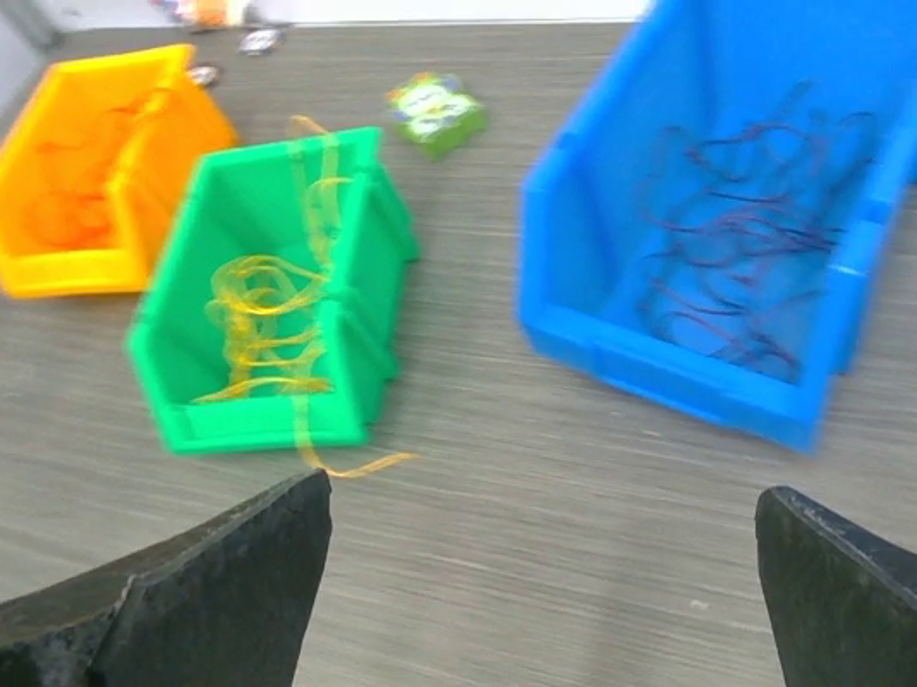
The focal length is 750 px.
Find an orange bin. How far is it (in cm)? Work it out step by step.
Pixel: (76, 193)
Endpoints: (21, 297), (179, 45)
Apparent span = √((179 - 21)² + (297 - 45)²) = 297 px
Actual span ≈ 20.8 cm
Distance = focal length · actual span / apparent span = 750 · 20.8 / 297 = 52.5 cm
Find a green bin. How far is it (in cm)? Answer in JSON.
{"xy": [237, 218], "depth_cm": 46.9}
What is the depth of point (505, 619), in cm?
35.5
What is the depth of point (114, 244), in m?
0.556
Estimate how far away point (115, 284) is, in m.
0.490
